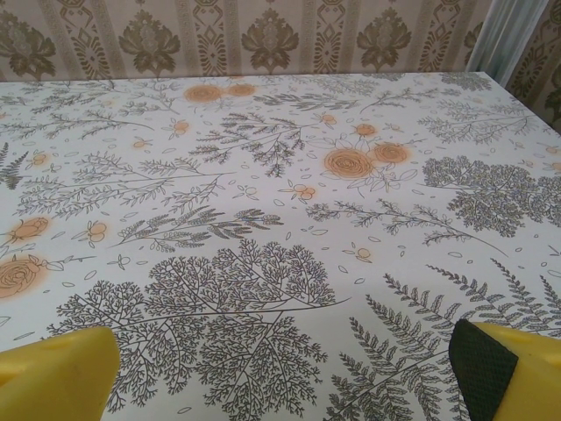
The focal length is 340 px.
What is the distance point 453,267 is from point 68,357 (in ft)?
0.676

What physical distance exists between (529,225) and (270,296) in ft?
0.622

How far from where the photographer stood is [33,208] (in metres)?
0.239

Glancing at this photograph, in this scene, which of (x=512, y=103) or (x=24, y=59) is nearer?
(x=512, y=103)

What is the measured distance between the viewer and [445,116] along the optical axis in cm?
34.3

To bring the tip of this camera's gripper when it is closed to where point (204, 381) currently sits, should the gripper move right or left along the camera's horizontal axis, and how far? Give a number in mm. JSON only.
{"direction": "left", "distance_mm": 38}

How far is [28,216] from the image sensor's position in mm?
235

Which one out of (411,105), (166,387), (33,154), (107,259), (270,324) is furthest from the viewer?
(411,105)

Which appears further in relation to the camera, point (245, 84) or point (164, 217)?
point (245, 84)

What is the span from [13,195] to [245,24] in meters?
0.294

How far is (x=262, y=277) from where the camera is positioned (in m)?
0.204

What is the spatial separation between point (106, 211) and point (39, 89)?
225mm

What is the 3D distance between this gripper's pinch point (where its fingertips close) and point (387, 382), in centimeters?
9.7

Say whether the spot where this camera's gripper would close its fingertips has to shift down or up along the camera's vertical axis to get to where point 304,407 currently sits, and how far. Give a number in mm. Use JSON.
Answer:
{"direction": "down", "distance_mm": 54}

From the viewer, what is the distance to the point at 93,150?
0.946ft

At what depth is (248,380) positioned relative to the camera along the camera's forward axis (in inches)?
6.38

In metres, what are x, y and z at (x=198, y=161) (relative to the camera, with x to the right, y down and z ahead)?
(-0.069, -0.040, 0.281)

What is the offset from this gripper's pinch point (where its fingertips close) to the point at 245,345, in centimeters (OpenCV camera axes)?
(-2.0, 3.3, 8.1)

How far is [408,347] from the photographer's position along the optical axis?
0.175 meters

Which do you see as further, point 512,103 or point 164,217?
point 512,103

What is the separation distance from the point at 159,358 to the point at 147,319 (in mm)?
23

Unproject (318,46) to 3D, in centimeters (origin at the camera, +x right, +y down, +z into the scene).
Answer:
(4.4, -20.2, 41.9)

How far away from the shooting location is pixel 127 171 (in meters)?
0.271

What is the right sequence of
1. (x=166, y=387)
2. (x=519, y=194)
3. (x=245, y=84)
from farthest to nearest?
(x=245, y=84) > (x=519, y=194) > (x=166, y=387)

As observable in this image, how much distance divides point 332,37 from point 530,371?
0.422 metres

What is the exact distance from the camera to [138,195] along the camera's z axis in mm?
251

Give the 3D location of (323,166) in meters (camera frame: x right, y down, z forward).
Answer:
(0.033, -0.036, 0.280)
